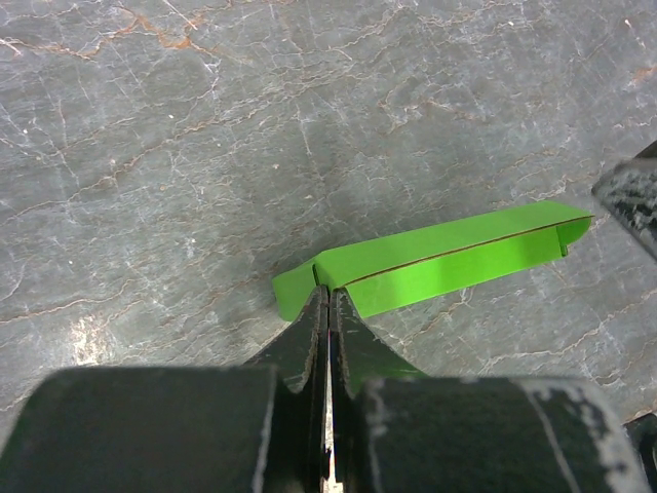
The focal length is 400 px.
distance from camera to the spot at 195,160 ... 0.222 m
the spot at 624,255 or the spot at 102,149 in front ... the spot at 102,149
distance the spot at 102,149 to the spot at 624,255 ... 0.374 m
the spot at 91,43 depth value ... 0.213 m
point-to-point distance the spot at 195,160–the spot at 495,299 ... 0.209 m
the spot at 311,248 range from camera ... 0.236 m
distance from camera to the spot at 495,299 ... 0.272 m
